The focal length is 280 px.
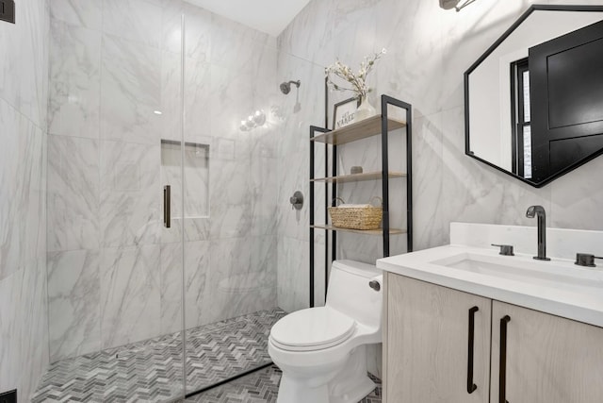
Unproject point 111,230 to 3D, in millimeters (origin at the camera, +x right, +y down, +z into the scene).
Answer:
(-1256, 193, 1854)

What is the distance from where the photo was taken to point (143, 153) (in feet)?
6.17

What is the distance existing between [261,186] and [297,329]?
1.05 metres

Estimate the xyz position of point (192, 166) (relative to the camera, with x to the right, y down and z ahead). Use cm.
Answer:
(-71, -23, 183)

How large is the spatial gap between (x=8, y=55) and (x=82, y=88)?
1.78 feet

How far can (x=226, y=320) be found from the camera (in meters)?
2.00

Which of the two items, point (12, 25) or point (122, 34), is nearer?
point (12, 25)

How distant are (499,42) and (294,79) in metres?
1.36

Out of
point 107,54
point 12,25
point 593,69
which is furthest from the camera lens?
point 107,54

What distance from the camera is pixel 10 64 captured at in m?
1.21

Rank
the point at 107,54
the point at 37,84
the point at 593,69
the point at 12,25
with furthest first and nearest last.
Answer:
the point at 107,54, the point at 37,84, the point at 12,25, the point at 593,69

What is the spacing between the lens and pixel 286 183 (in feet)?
7.16

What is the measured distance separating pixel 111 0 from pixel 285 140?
1466mm

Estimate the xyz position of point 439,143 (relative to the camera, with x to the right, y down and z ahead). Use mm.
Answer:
(713, -297, 1448)

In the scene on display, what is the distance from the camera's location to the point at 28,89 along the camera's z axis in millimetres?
1400

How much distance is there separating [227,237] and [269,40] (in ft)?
6.34

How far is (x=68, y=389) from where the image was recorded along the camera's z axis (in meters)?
1.54

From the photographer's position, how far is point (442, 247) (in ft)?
4.30

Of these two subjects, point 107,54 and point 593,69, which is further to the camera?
point 107,54

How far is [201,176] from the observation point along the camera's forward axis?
1.84m

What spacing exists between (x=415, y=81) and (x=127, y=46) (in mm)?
1860

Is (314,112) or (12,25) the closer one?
(12,25)

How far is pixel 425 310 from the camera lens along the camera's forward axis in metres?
0.90
